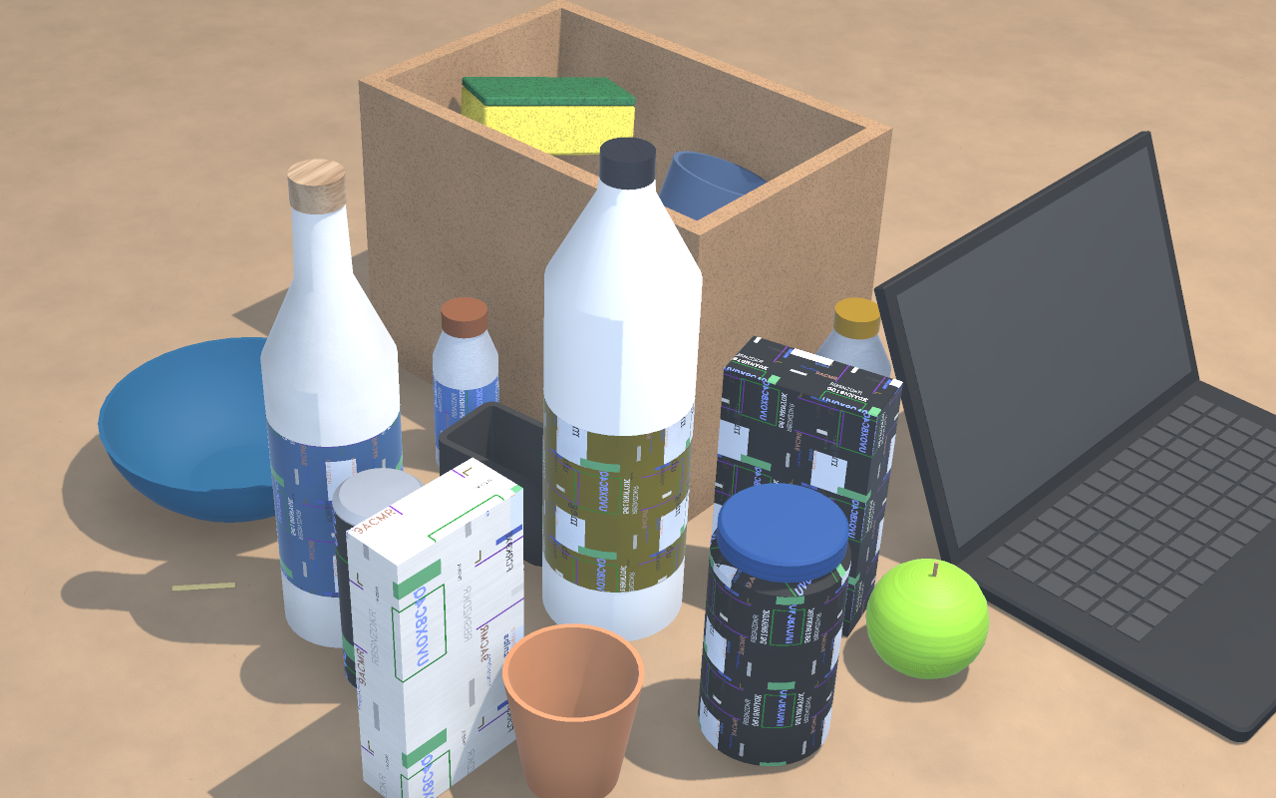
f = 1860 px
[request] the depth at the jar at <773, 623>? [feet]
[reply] roughly 3.2ft
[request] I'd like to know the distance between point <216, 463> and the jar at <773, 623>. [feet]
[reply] roughly 1.5ft
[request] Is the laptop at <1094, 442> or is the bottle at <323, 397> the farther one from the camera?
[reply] the laptop
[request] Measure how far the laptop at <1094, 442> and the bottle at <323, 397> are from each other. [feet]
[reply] roughly 1.8ft
